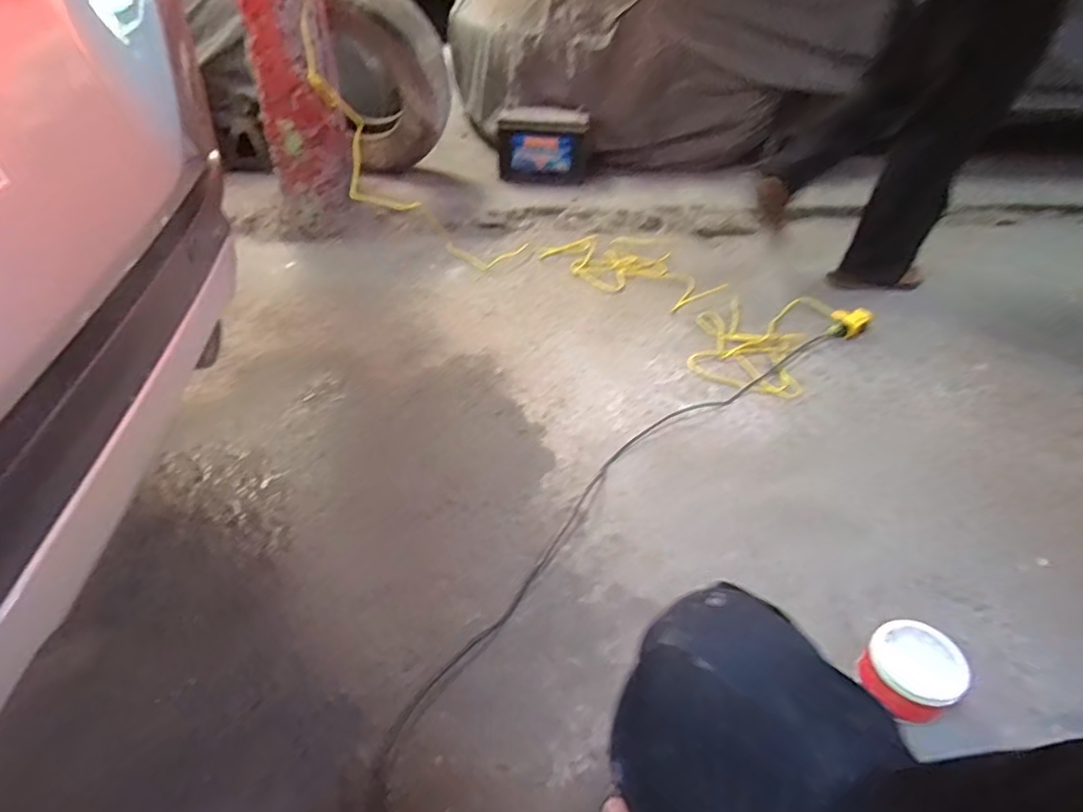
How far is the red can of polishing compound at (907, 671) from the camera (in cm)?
77.5
